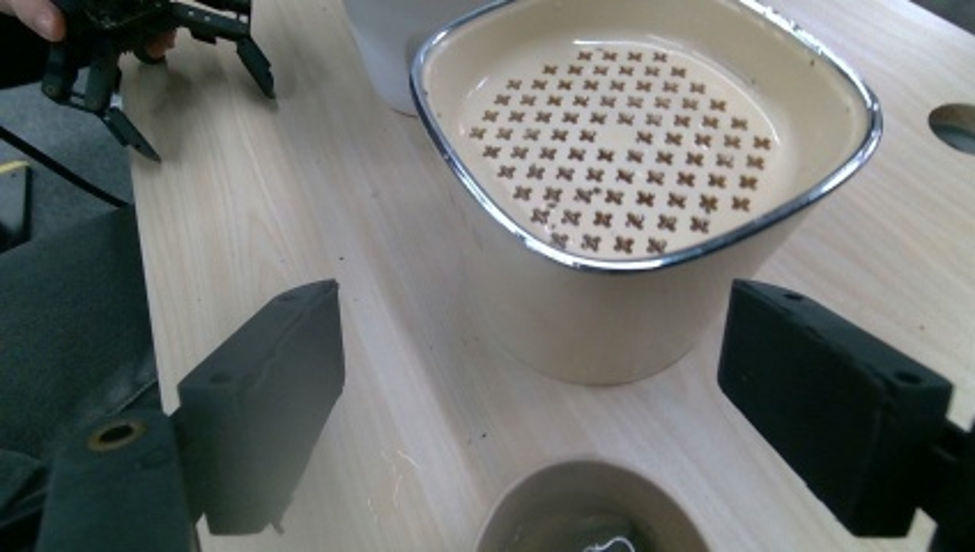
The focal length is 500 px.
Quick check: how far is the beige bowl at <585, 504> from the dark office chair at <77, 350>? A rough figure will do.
roughly 408 mm

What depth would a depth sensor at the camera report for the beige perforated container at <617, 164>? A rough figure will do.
Looks like 192 mm.

